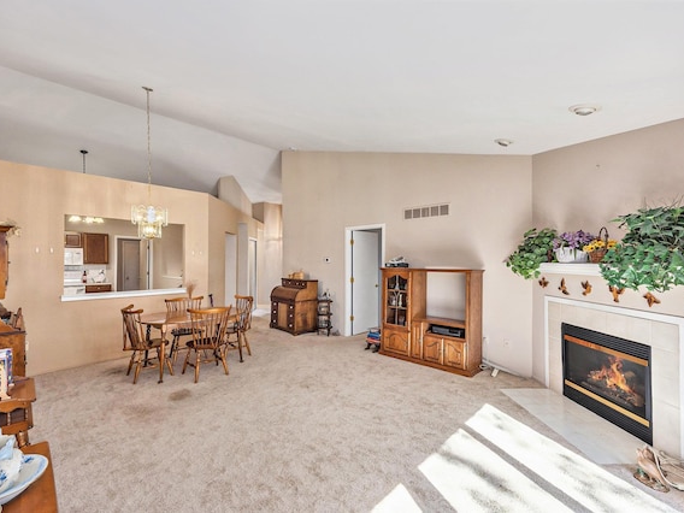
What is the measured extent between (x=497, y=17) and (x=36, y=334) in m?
5.78

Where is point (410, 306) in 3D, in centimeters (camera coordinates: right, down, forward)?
(94, 70, 496)

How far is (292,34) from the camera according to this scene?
2.30m

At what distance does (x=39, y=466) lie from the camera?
1.20m

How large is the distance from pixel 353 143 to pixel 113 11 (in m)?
3.25

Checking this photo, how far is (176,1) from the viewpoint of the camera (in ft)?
7.01

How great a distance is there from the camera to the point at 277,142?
6.09 metres

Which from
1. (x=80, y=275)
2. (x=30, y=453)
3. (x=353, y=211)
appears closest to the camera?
(x=30, y=453)

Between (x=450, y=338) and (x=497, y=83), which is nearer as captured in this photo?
(x=497, y=83)

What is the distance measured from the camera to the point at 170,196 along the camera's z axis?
18.7ft

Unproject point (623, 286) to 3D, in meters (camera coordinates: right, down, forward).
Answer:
(2.20, 0.23, 2.82)

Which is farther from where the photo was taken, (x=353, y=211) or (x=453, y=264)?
(x=353, y=211)

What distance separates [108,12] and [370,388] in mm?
3994

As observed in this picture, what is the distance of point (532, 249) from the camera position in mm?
3935

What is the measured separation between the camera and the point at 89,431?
2946 millimetres

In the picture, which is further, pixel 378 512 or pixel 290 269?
pixel 290 269

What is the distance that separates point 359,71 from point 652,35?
5.55 feet

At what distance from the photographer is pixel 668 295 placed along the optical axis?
2737mm

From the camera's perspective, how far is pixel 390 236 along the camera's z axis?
19.0 ft

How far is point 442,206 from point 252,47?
11.2ft

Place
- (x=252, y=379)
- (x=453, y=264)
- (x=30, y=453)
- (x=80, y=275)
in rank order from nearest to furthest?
(x=30, y=453), (x=252, y=379), (x=453, y=264), (x=80, y=275)

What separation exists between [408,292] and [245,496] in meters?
3.34

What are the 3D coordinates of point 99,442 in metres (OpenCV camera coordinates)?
(-1.93, 1.48, 2.77)
